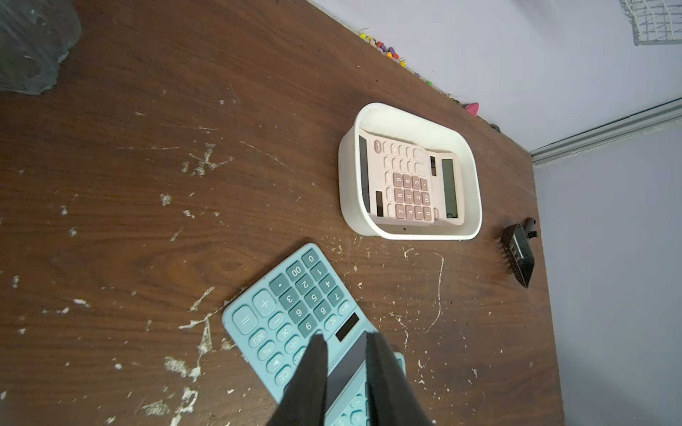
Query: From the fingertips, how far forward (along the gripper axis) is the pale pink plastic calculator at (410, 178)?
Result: 27.2 cm.
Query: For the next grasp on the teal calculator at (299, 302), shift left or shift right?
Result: The teal calculator at (299, 302)? left.
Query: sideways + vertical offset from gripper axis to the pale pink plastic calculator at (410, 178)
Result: Go 9.9 cm right and 3.2 cm down.
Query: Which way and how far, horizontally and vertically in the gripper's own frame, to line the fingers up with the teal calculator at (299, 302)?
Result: Go 4.6 cm left and 10.8 cm down.
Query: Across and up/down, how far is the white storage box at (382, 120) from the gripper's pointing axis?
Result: Shift 5.4 cm right and 4.2 cm up.
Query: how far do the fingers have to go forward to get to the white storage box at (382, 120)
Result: Estimated 28.5 cm.
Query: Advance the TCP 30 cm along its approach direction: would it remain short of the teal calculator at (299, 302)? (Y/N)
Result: N.
